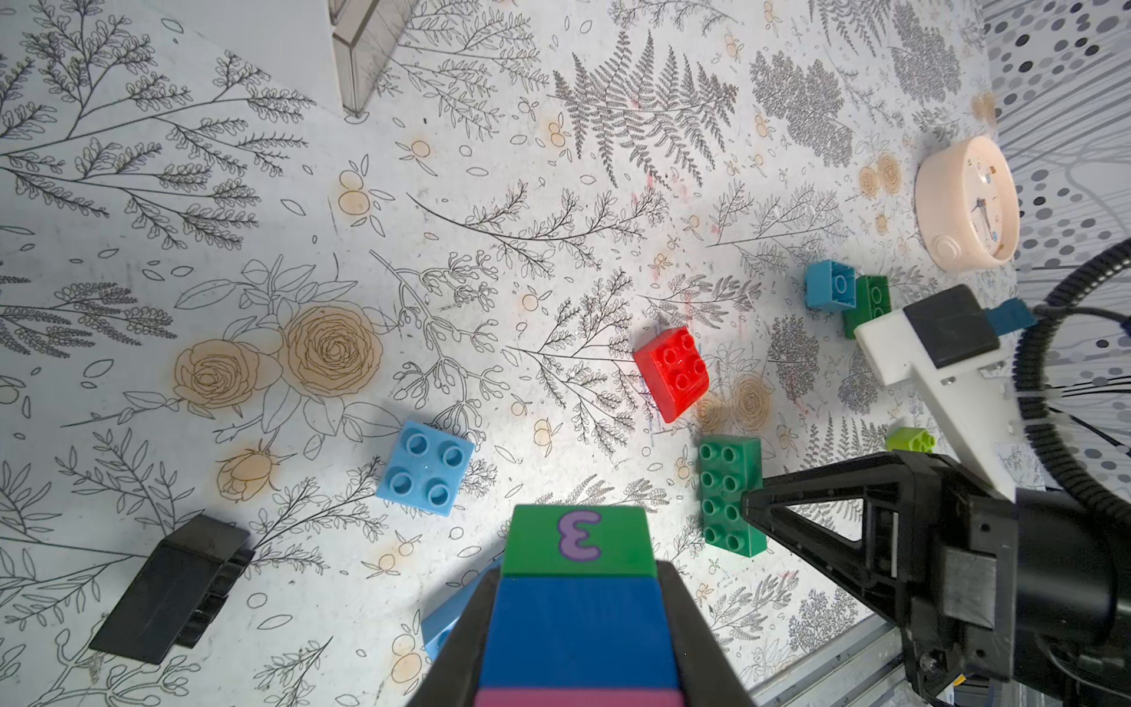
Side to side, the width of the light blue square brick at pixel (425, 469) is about 3.2 cm.
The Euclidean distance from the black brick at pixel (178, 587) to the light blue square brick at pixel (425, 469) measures 8.1 cm.
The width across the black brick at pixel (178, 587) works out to 2.9 cm.
